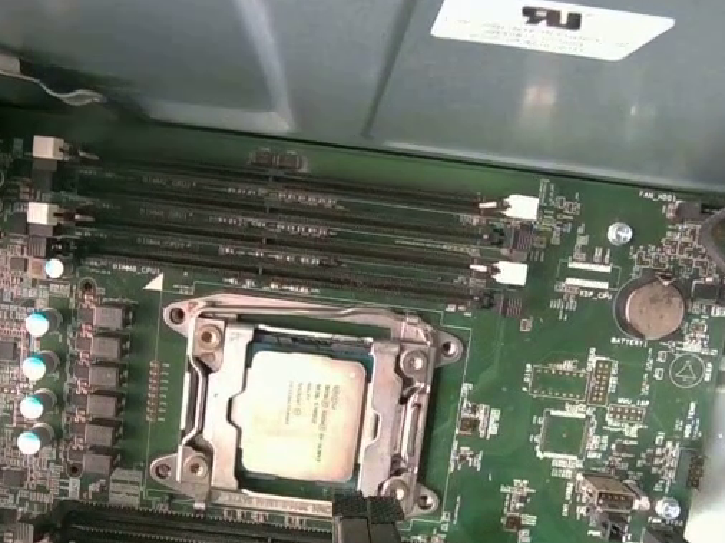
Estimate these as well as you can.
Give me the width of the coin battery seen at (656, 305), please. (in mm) 23 millimeters
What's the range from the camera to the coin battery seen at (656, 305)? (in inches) 7.6 inches
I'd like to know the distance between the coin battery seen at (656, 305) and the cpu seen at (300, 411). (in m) 0.128 meters
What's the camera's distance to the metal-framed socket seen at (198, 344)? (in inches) 7.6 inches
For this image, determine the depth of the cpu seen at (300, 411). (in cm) 19.4 centimeters
